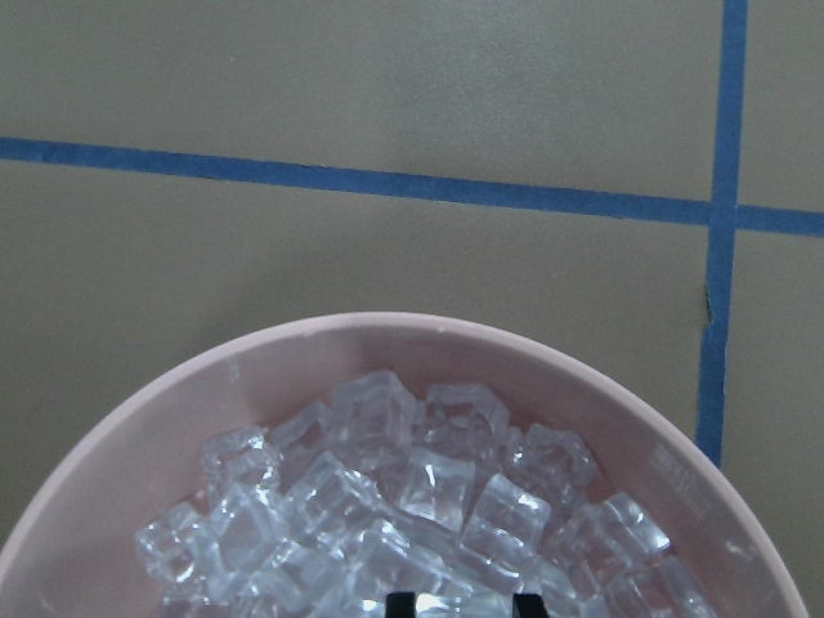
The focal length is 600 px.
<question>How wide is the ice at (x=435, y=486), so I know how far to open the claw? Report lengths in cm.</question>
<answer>2.0 cm</answer>
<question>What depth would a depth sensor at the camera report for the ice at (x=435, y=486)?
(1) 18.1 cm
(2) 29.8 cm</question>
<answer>(1)</answer>
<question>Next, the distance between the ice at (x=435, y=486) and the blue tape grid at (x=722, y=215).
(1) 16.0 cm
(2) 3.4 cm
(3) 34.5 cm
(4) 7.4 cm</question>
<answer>(1)</answer>
